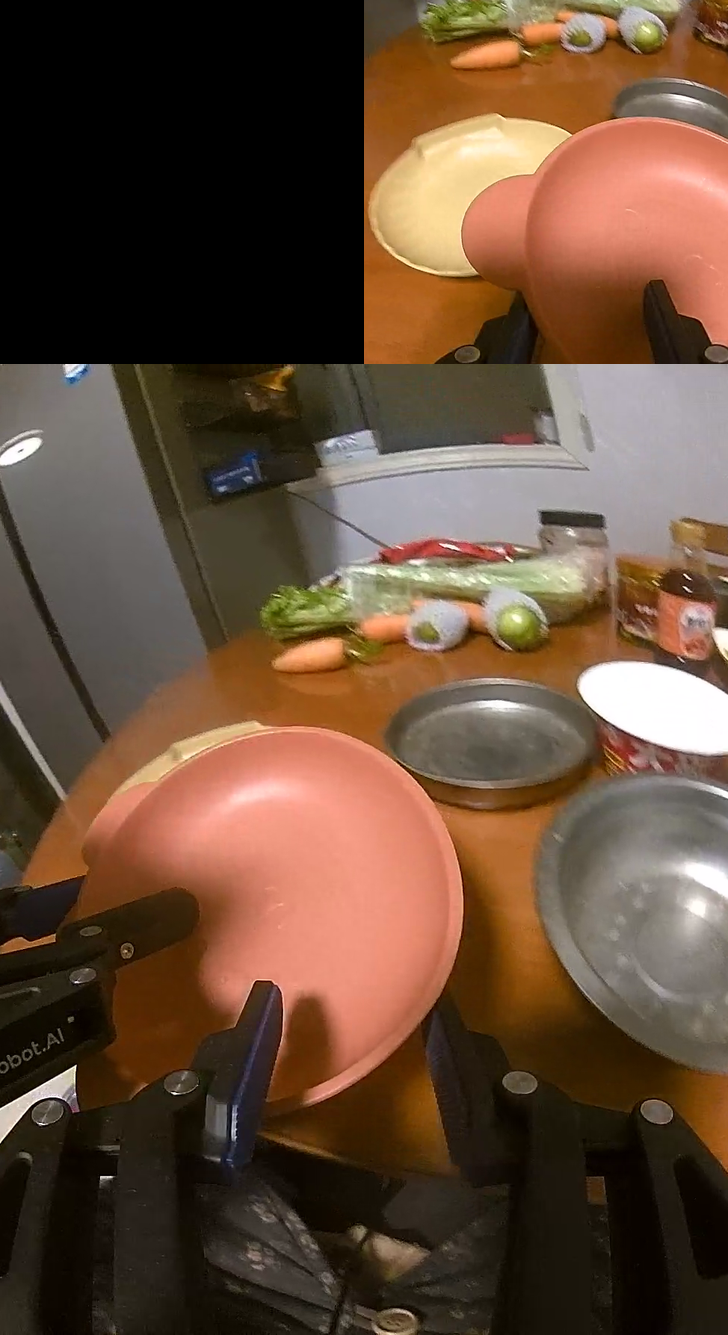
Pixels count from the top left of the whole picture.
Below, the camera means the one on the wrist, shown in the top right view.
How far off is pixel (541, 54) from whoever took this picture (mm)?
Around 399 millimeters
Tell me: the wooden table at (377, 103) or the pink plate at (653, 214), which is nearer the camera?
The pink plate
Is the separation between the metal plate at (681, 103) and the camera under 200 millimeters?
No
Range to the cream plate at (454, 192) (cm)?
Around 24.2 centimeters
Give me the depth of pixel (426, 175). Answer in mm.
Around 249 millimeters
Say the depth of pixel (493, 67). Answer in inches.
Around 15.8 inches
